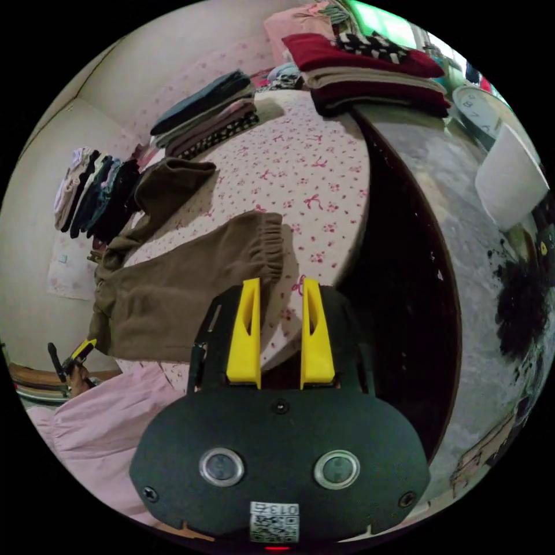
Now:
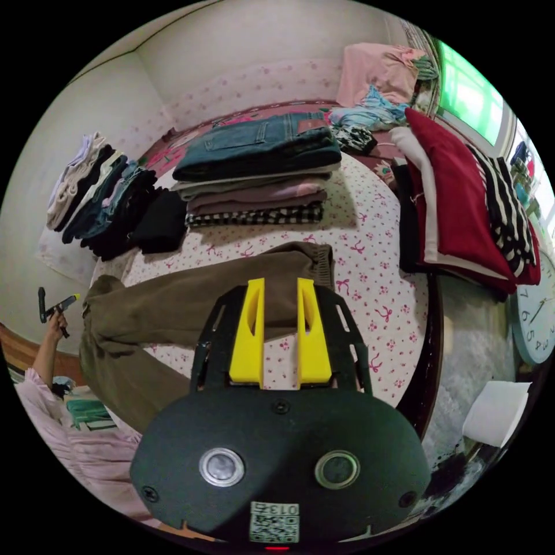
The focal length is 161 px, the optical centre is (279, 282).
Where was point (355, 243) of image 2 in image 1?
[284, 120]
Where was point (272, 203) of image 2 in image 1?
[219, 123]
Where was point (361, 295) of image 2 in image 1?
[293, 136]
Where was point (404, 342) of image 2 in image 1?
[343, 145]
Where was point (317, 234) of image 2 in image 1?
[256, 128]
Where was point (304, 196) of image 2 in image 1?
[237, 110]
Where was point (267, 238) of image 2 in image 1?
[222, 146]
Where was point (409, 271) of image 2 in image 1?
[329, 114]
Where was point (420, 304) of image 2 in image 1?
[349, 127]
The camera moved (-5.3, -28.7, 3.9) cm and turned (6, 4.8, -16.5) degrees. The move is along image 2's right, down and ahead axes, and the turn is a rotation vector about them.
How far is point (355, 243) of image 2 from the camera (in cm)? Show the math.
Same point in image 1: (284, 120)
Lens distortion: too large to triangulate
Depth ≈ 29.7 cm
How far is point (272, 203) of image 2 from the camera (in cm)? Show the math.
Same point in image 1: (219, 123)
Lens distortion: too large to triangulate
Depth ≈ 30.8 cm
